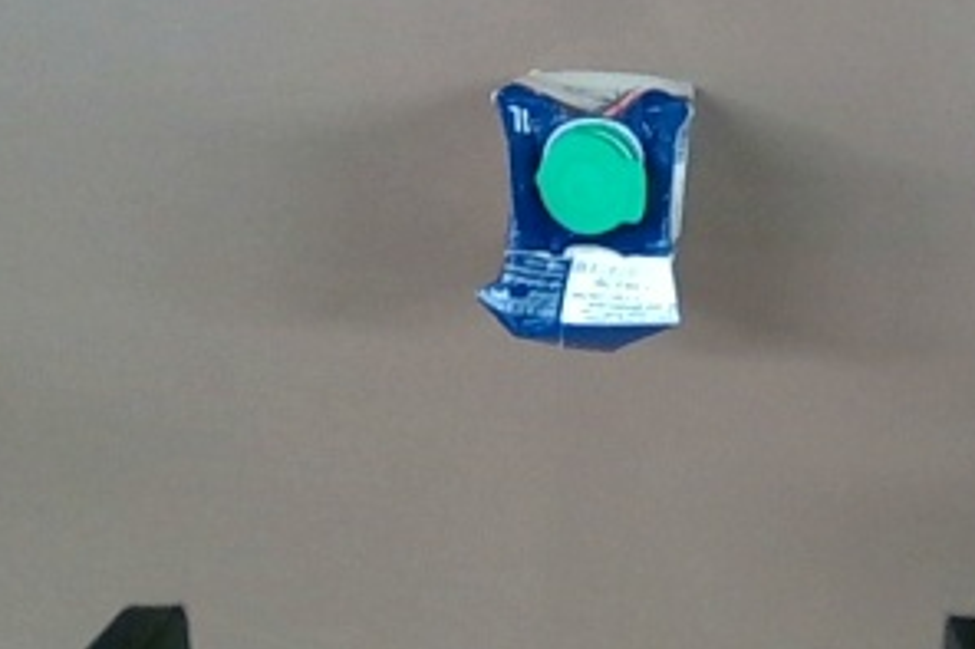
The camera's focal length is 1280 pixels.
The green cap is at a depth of 0.378 m.
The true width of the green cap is 0.033 m.
